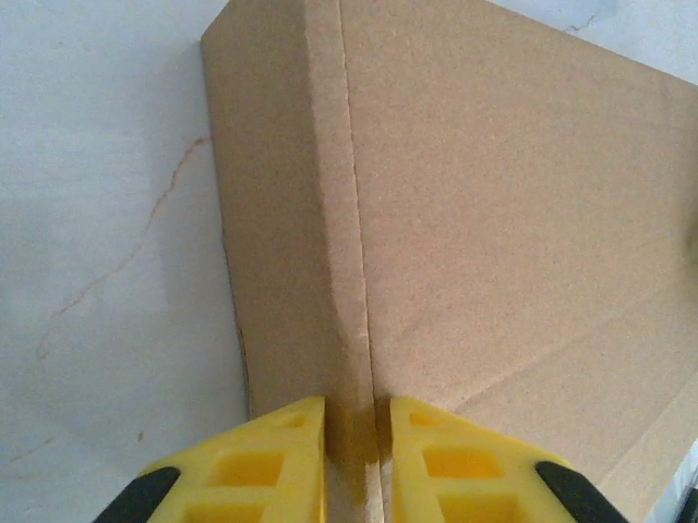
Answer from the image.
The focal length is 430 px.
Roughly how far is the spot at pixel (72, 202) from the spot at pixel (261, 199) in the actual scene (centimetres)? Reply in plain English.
The segment joining the spot at pixel (72, 202) and the spot at pixel (261, 199) has a length of 4.2 cm.

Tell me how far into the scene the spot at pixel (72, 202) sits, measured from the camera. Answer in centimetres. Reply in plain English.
In this image, the depth of the spot at pixel (72, 202) is roughly 9.5 cm.

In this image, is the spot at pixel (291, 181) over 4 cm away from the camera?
Yep

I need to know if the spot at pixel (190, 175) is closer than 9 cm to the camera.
Nope

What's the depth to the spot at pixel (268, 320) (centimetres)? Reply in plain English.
The estimated depth of the spot at pixel (268, 320) from the camera is 10.7 cm.

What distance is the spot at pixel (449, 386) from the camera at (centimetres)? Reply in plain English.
The photo places the spot at pixel (449, 386) at a depth of 11.2 cm.

